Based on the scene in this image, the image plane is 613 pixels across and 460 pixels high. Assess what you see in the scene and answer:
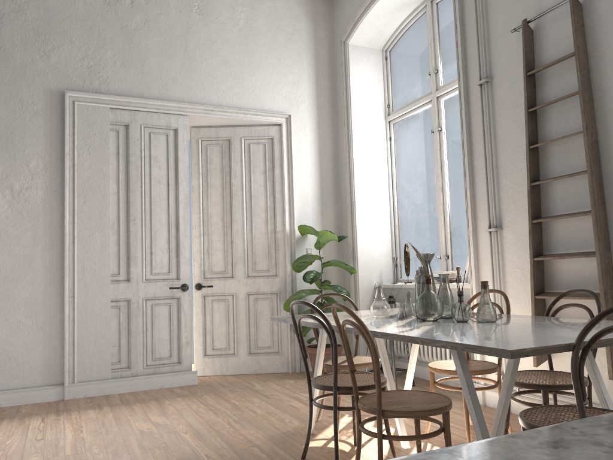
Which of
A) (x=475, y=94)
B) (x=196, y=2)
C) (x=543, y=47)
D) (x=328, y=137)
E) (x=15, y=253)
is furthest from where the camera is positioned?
(x=328, y=137)

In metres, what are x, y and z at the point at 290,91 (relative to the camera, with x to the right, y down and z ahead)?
(-0.19, -1.66, 6.20)

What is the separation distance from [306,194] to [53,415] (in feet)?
11.1

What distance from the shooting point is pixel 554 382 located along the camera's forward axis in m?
2.81

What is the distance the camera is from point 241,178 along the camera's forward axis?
19.9 ft

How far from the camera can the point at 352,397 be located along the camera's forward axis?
10.6 ft

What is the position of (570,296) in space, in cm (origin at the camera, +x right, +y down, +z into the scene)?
(167, 39, 336)

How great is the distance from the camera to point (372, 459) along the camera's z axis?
9.88 ft

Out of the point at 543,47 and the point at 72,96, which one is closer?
the point at 543,47

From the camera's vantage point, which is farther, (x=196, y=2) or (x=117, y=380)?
(x=196, y=2)

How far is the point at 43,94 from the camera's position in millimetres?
5085

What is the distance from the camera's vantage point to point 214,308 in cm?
595

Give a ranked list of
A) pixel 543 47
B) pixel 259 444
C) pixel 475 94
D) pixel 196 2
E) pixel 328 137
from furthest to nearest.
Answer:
1. pixel 328 137
2. pixel 196 2
3. pixel 475 94
4. pixel 543 47
5. pixel 259 444

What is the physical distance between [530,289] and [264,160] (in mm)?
3355

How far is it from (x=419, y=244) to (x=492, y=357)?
1.87 meters

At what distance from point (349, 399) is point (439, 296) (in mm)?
1844

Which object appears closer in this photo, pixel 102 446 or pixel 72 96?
pixel 102 446

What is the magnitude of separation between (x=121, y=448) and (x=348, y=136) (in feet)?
13.3

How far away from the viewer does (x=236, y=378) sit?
5.65 m

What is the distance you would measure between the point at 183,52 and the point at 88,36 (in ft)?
3.09

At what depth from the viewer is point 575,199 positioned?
3.44 m

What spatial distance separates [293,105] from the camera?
6193 mm

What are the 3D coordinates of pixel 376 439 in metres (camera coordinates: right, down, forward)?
(0.44, 1.30, 3.38)
